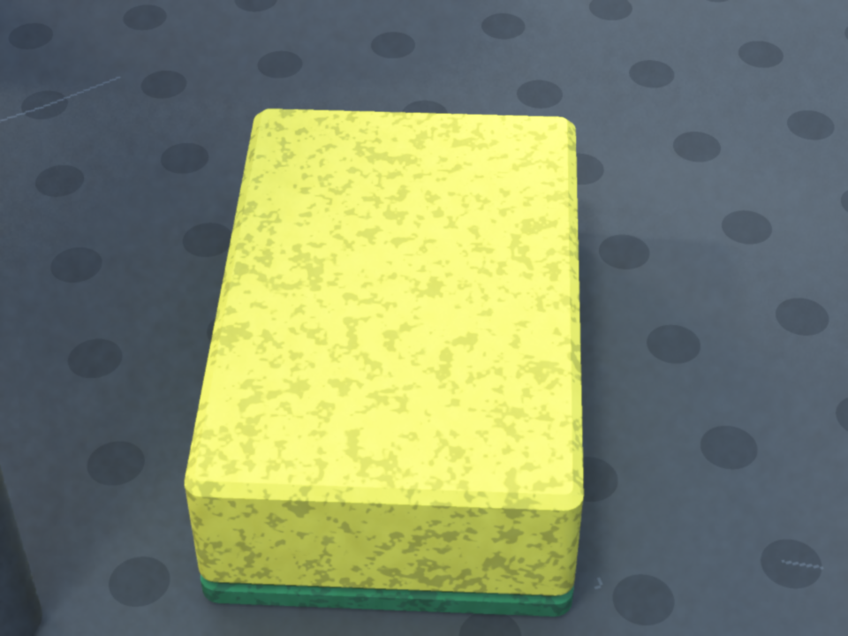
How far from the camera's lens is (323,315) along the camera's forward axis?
0.328 metres

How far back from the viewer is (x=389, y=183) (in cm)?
35.6

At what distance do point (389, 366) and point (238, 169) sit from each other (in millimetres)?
113

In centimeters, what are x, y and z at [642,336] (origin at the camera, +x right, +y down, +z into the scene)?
(4.9, 0.4, 37.4)

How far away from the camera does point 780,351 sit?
0.371 metres

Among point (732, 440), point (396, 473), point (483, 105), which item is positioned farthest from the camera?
point (483, 105)

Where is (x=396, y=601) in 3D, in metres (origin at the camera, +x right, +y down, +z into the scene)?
(-0.005, 0.054, 0.320)

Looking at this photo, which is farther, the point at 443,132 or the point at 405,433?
the point at 443,132

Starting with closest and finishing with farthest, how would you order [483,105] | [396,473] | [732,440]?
[396,473] < [732,440] < [483,105]

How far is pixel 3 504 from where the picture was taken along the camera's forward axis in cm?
29.3

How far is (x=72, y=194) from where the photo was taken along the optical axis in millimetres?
408

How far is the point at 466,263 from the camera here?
13.33 inches

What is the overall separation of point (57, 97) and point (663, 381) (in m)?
0.178

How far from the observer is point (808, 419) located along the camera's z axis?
35.7cm

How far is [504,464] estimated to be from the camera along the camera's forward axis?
30.2cm

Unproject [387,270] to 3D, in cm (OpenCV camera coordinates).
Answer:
(-0.7, -1.0, 33.7)

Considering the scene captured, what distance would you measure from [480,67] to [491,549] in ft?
0.574

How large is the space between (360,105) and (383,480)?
0.157 metres

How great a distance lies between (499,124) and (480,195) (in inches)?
0.96

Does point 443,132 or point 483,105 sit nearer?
point 443,132

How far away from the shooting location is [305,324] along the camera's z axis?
327 mm

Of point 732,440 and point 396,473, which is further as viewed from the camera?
point 732,440

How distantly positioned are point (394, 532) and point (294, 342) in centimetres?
4.4
